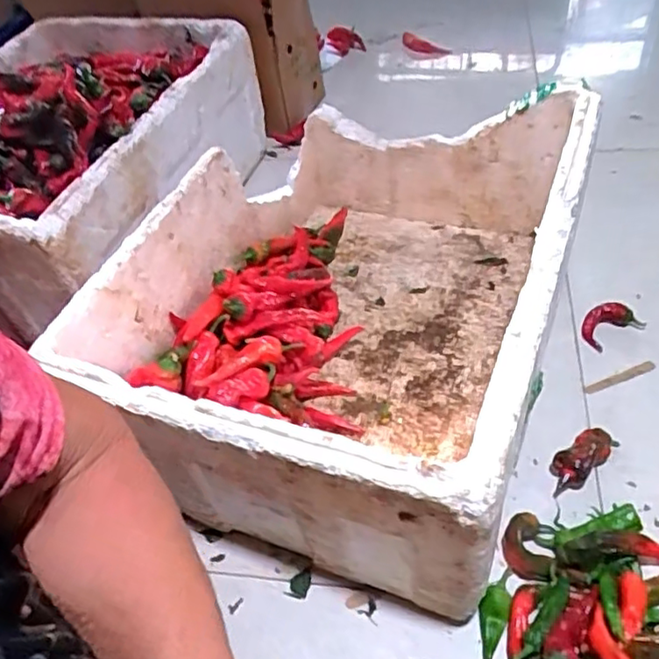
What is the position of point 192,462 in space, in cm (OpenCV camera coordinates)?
(-12.5, 12.1, 56.3)

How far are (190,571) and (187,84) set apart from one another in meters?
0.834

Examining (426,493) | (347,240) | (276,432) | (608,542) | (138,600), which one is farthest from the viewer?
(347,240)

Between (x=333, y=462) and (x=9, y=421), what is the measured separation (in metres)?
0.236

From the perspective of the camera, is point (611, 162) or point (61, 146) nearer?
point (61, 146)

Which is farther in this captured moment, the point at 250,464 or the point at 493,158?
the point at 493,158

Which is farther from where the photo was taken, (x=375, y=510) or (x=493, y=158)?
(x=493, y=158)

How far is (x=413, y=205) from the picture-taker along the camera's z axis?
40.24 inches

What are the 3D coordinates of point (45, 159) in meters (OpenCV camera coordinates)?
(-0.388, -0.231, 0.843)

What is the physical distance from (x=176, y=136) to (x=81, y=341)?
17.80 inches

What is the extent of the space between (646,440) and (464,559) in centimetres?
36.1

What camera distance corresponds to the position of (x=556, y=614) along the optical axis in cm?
57.0

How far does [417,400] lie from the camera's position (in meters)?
0.756

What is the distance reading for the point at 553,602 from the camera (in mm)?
585

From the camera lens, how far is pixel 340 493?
1.569ft

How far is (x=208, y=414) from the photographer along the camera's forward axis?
504mm

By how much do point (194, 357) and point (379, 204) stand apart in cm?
44.3

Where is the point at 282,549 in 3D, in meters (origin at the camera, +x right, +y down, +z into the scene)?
(-0.050, 0.235, 0.661)

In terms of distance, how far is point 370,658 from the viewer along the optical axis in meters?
0.591

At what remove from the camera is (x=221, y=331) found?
78.7cm

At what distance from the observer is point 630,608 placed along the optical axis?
0.560m

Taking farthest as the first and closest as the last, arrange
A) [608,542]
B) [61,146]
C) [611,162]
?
[611,162]
[61,146]
[608,542]

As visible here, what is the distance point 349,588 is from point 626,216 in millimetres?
764
